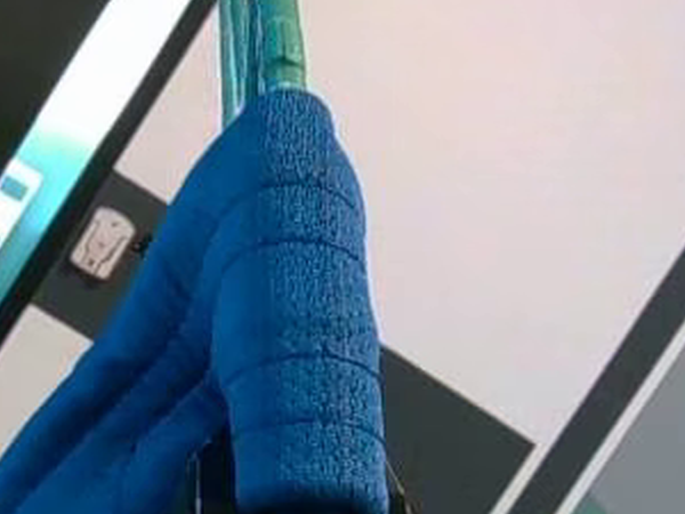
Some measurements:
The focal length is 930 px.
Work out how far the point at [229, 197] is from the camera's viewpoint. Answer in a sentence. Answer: In this image, the depth of the point at [229, 197] is roughly 3.8in.
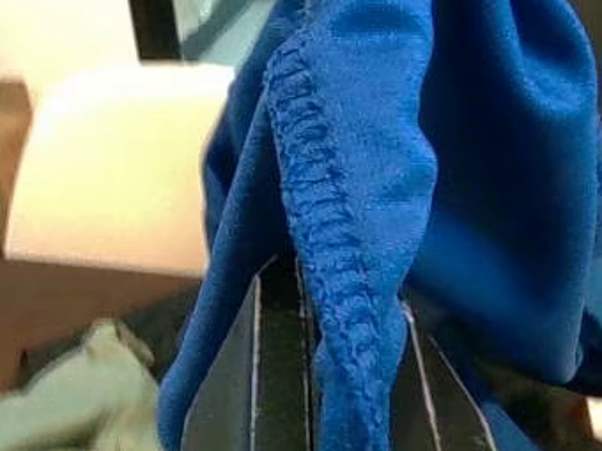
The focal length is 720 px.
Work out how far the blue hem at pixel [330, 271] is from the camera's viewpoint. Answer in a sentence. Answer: In this image, the depth of the blue hem at pixel [330, 271] is roughly 2.8in.
